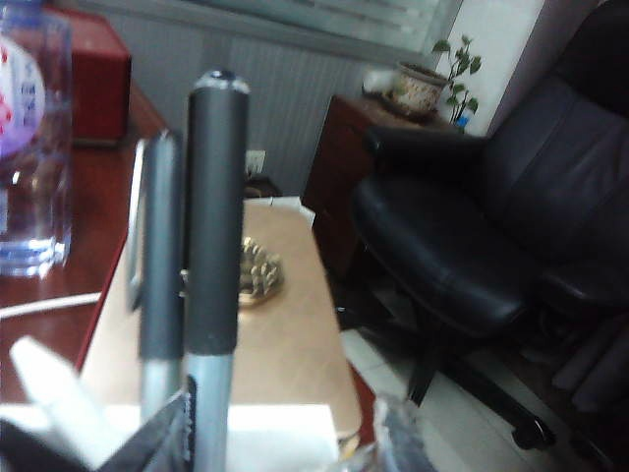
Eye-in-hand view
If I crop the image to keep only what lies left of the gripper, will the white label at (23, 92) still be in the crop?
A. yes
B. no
A. yes
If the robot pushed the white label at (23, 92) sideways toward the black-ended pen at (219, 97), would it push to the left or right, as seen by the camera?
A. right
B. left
A. right
